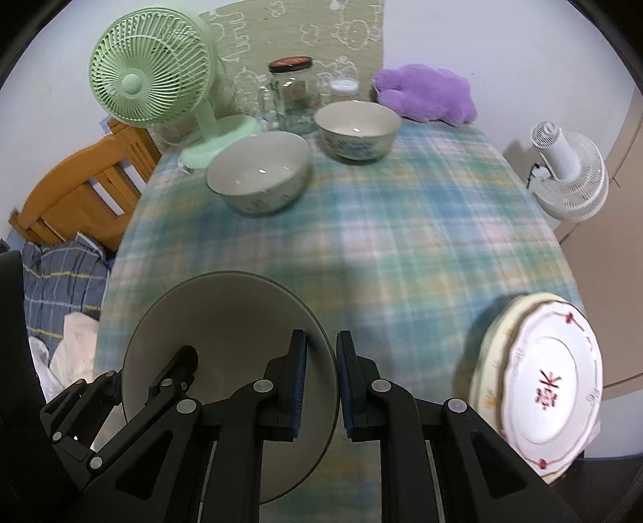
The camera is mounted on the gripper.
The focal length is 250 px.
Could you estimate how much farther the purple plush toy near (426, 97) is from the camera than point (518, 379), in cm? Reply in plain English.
Looks like 19.7 centimeters.
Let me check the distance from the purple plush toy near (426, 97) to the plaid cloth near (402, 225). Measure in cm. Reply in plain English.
Just about 31.5 centimeters.
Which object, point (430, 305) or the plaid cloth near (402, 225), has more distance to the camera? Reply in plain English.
I'd go with the plaid cloth near (402, 225).
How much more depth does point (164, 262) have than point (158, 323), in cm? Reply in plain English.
I'd say 15.9 centimeters.
